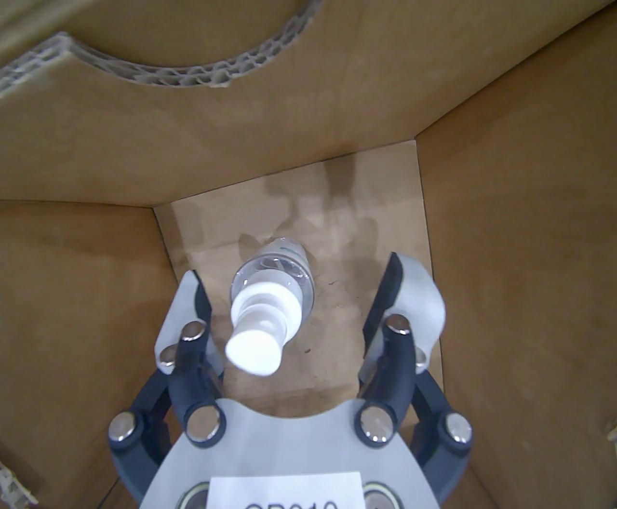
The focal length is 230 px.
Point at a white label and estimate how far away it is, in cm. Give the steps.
Pixel: (286, 492)
Endpoints: (208, 490), (362, 490)
Size in the image = 362 - 208 = 154 px
True size ≈ 3.2 cm
Depth = focal length × true size / size in the image = 230 × 3.2 / 154 = 4.8 cm
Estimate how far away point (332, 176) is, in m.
0.189
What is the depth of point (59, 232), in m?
0.115
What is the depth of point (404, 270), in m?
0.098
